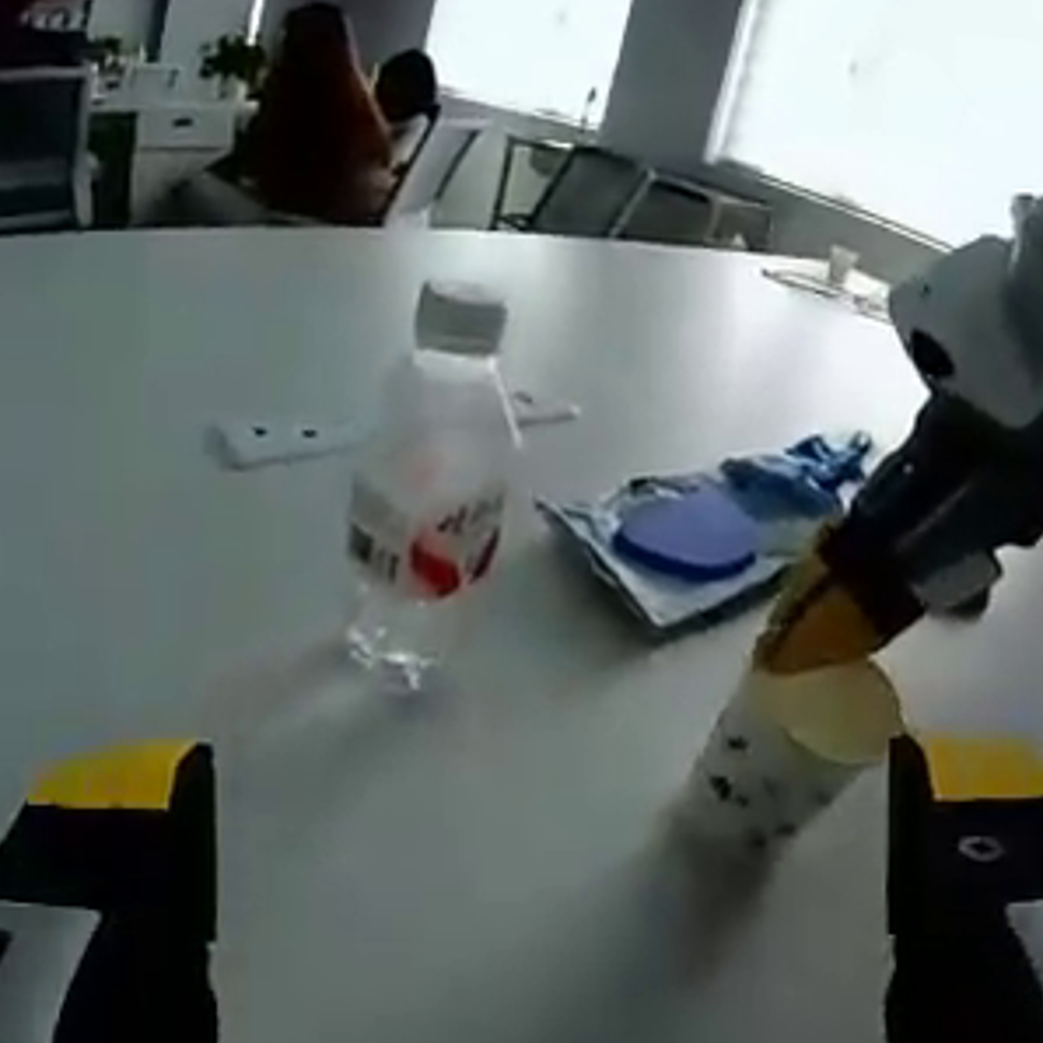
Relative to the photo, should the blue disc be pushed down or up so it arrives at the paper cup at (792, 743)?
Options: up | down
=> down
Which direction in the image, down or up, should the cap at (456, 316) be moved toward the bottle?
Options: down | up
=> down
Relative to the paper cup, is the blue disc closer to or farther from the camera?
Options: farther | closer
=> farther
Going by the photo, to move the paper cup to where the cap at (456, 316) is, would you go right or left?
Options: right | left
=> left
From the camera's view, to reach the blue disc, which way must the bottle travel horizontally?
Options: left | right
=> right
